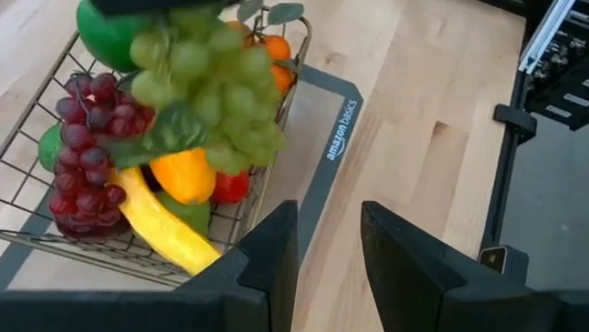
Between the point at x=282, y=23 and the point at x=315, y=221, the one that comes first in depth is the point at x=282, y=23.
From the viewpoint of this photo, the point at x=33, y=181 is forty-one centimetres away.
Between the point at x=430, y=278 and the point at x=33, y=181, the distance is forty-seven centimetres.
Judging by eye, the point at x=6, y=305 is four centimetres from the camera.
